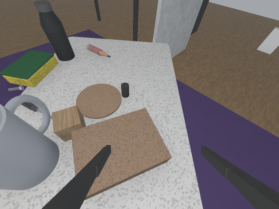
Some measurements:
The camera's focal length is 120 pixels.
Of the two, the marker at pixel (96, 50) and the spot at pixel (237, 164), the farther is the marker at pixel (96, 50).
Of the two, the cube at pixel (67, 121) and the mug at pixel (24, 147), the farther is the cube.
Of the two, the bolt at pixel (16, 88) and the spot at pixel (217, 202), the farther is the bolt at pixel (16, 88).
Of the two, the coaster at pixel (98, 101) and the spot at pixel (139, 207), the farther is the coaster at pixel (98, 101).
